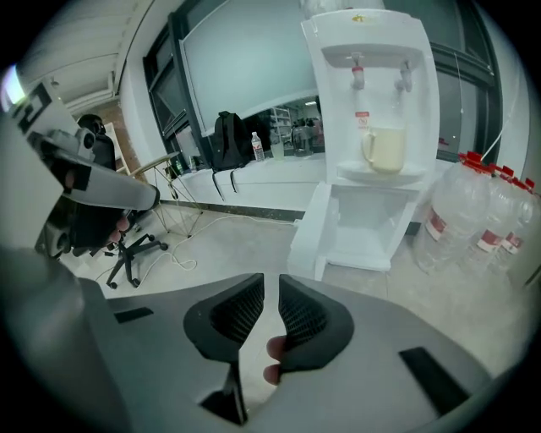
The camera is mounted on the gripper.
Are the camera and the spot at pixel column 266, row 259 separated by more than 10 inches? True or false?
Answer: True.
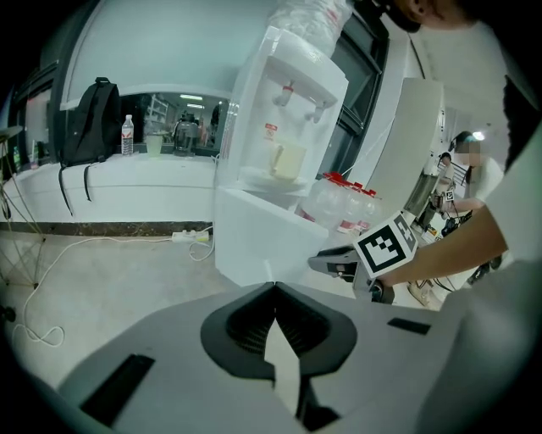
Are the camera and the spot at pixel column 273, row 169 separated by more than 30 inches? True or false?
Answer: False.
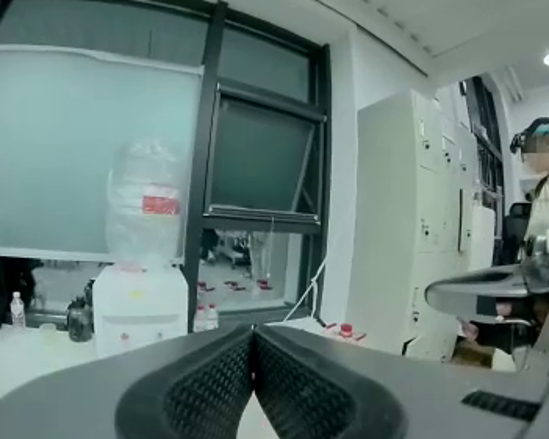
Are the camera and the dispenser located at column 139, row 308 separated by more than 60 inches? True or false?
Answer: False.
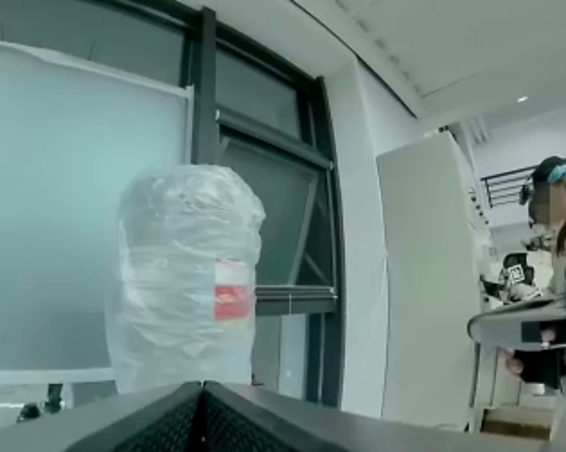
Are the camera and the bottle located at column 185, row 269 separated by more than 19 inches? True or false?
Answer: False.
